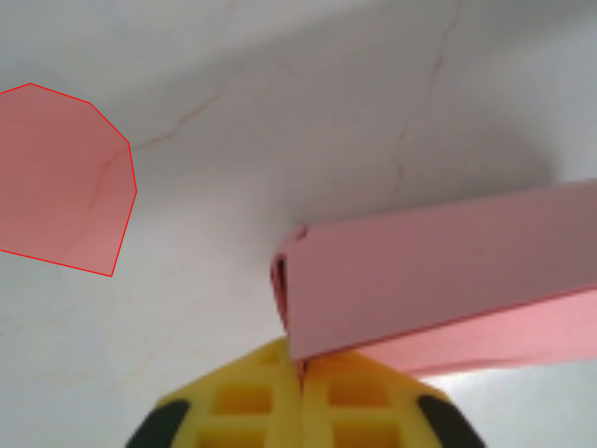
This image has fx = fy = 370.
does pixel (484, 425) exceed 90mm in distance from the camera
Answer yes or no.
yes

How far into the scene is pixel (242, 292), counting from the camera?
About 197mm.

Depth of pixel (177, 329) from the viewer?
Its depth is about 195mm.

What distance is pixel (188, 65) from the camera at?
Approximately 193mm.

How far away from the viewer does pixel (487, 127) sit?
It's 203mm away.

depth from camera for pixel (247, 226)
About 196mm.

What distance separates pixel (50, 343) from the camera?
192mm or so.

